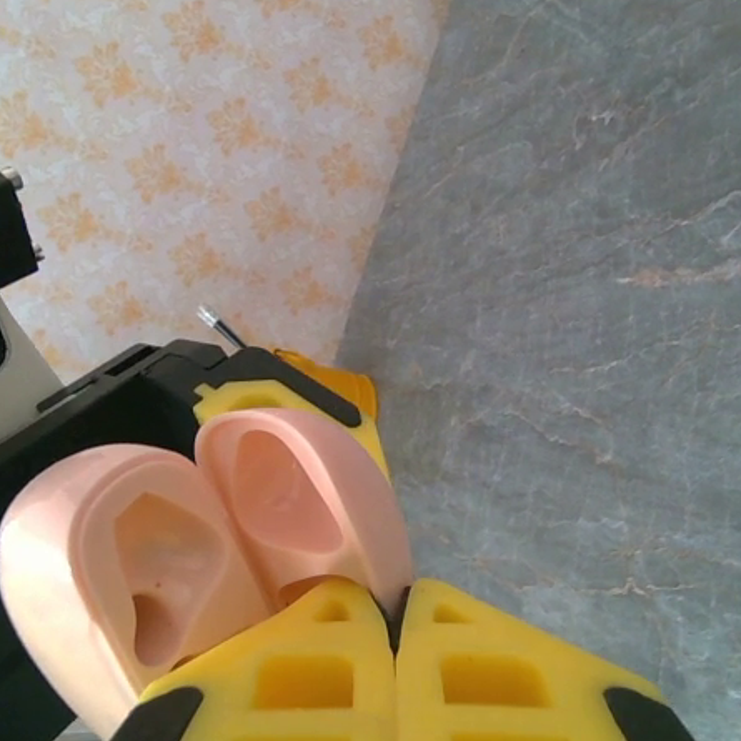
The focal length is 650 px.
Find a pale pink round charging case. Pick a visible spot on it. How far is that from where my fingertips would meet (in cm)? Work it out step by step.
Where the fingertips would meet: pixel (403, 613), depth ≈ 9.3 cm
Pale pink round charging case: pixel (137, 556), depth ≈ 7.8 cm
Forward = object depth - fingertip depth = 7.8 - 9.3 = -1.5 cm
Right of the fingertips ≈ -3.2 cm
Down from the fingertips ≈ -1.3 cm
Straight-line distance = √(forward² + right² + down²) = √((-1.5)² + (-3.2)² + (-1.3)²) = 3.8 cm
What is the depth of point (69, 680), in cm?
8.0
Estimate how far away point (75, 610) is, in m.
0.07
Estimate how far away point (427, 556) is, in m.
0.48
